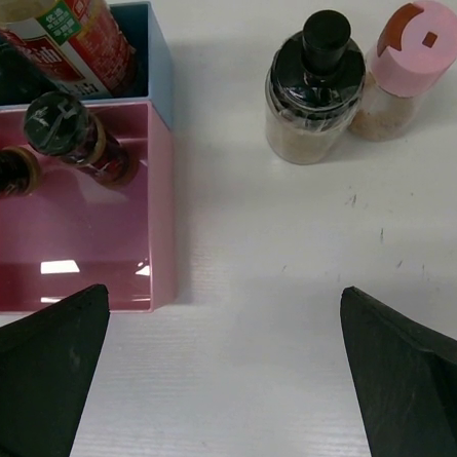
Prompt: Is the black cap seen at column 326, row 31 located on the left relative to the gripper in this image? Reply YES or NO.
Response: NO

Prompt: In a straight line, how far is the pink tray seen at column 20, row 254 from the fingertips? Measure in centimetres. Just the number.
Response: 27.6

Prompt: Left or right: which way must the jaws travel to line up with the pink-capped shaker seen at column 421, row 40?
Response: right

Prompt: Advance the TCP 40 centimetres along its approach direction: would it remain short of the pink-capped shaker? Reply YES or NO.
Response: NO

